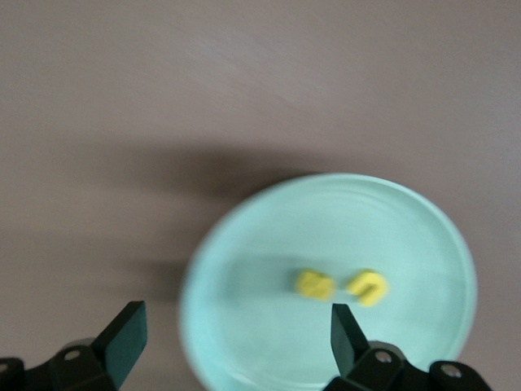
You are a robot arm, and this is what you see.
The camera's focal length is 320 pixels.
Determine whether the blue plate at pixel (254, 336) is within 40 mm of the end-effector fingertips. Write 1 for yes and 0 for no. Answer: 0
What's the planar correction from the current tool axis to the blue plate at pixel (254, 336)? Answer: right by 5 mm and down by 51 mm
